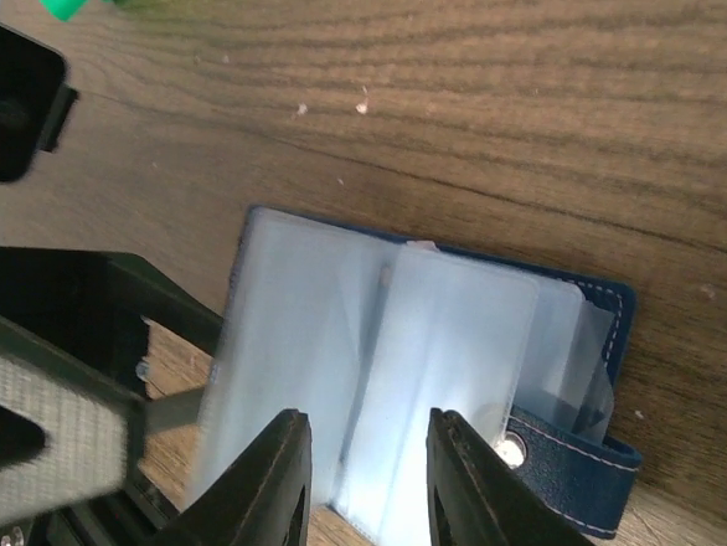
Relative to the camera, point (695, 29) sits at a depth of 13 centimetres.
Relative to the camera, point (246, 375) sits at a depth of 15 centimetres.
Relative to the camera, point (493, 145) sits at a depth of 16 centimetres.
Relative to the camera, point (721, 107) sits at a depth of 13 centimetres.
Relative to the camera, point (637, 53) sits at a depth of 14 centimetres.
